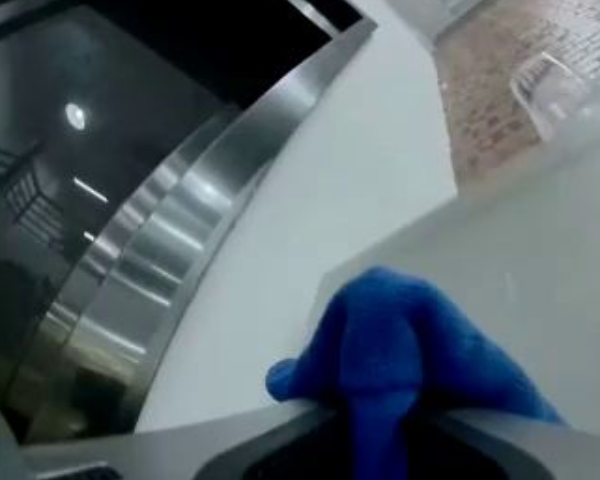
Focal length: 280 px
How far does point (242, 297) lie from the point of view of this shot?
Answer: 30.3 cm from the camera.
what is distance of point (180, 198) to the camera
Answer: About 30.2 cm from the camera.
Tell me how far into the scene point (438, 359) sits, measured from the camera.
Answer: Looks like 7.9 cm.
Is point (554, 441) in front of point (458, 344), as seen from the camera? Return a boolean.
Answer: true
